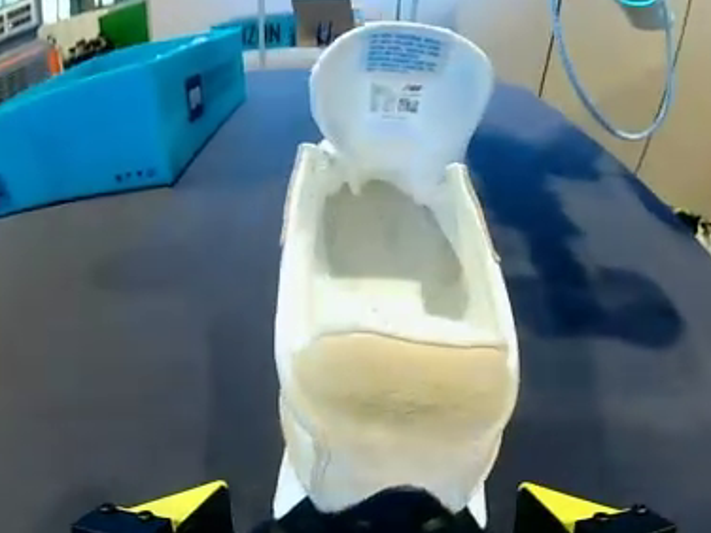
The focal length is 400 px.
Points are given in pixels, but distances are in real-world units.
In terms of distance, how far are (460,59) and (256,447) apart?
0.198 meters

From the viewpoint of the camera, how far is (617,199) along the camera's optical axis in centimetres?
43.2

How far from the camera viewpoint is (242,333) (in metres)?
0.234

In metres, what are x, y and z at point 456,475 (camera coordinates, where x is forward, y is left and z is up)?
(0.098, -0.028, -0.058)

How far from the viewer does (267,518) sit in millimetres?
148

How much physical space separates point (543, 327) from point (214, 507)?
0.756 feet

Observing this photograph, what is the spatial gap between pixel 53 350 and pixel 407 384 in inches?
10.11

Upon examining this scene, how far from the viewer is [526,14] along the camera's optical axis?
5.500ft

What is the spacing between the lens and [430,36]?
0.141m

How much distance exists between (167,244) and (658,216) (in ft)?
1.843

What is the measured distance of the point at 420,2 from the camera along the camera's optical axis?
1780 millimetres

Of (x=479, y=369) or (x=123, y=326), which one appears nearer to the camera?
(x=479, y=369)

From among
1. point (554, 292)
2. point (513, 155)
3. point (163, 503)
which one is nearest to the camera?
point (163, 503)

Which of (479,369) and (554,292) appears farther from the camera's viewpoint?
(554,292)

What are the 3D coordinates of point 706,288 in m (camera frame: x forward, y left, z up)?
(0.303, -0.369, -0.002)

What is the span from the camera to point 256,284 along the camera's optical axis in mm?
269

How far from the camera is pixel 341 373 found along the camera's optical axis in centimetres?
9.3
